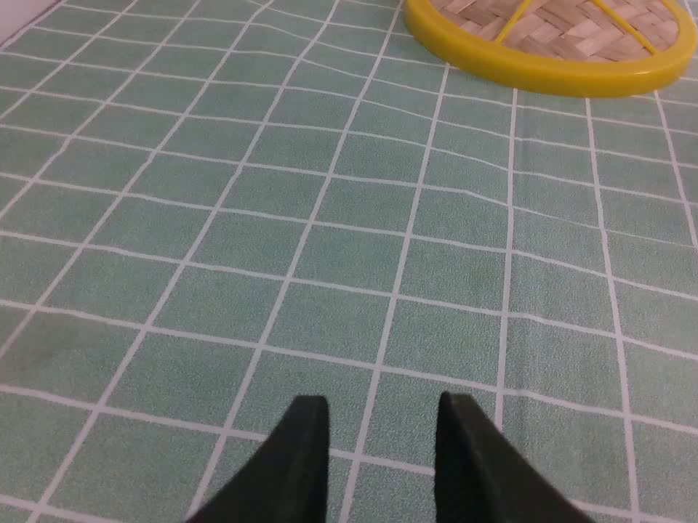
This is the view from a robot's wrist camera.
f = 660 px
Which one is farther, camera-wise: point (536, 30) or point (382, 380)?
point (536, 30)
For this photo, is point (518, 155) or point (319, 386) closer to the camera?
point (319, 386)
what is distance of point (284, 46) to the camera
Roughly is fine.
47 centimetres
Point (382, 380) to point (284, 46), how far? Roughly is fine.
29 centimetres
How far is point (631, 43) from where the picture was taken? Roughly is fine.
46 centimetres
Does point (131, 31) sit beyond the 100 centimetres mark from the camera?
no
